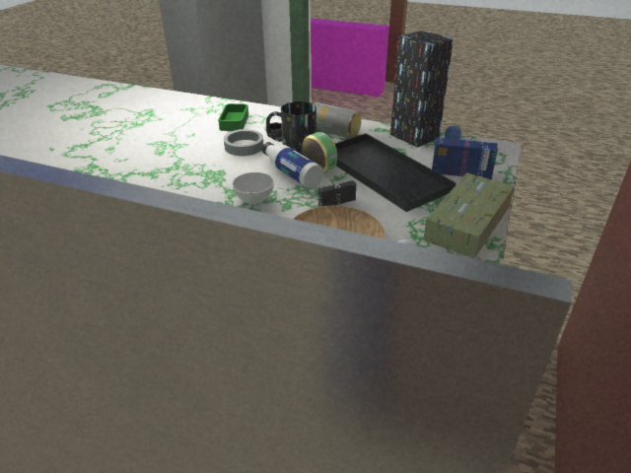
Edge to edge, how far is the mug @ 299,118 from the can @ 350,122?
2.2 in.

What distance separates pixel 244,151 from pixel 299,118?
6.2 in.

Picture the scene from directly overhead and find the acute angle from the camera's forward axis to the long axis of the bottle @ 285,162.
38 deg.

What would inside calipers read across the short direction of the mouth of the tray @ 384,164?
5.1 in.

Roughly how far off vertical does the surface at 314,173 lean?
0 deg.

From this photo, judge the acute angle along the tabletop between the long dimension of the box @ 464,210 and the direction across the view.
56 deg.

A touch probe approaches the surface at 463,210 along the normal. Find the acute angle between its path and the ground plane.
90 deg.

